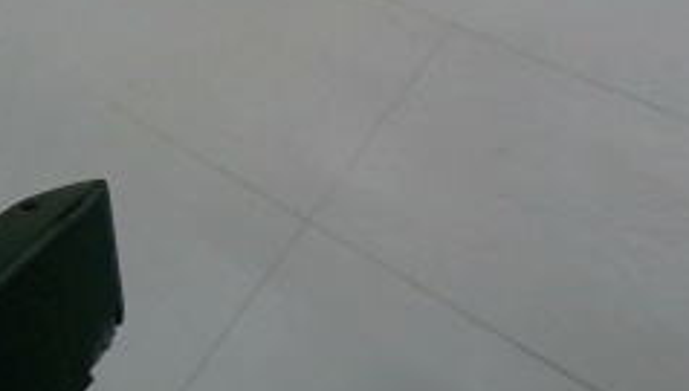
farther from camera: point (479, 366) or point (172, 282)?
Point (172, 282).
farther from camera: point (542, 160) or point (233, 105)?
Point (233, 105).
If I'm looking through this camera, how far away is point (673, 253) (millimetres)?
182 millimeters.
How far from the camera would you say point (276, 357) is (millimetres)?
189 millimeters.
distance camera point (681, 62)
I need it in millimetres.
209 millimeters.
How far is point (276, 357) from point (673, 253) (millimetres)?
121 millimeters.
Find the distance between point (542, 160) and point (681, 62). I need it in millimetres.
62 millimeters.
How far would I have to move to get from point (172, 282) to point (233, 105) in a straight line (millimetres)?
68 millimeters.
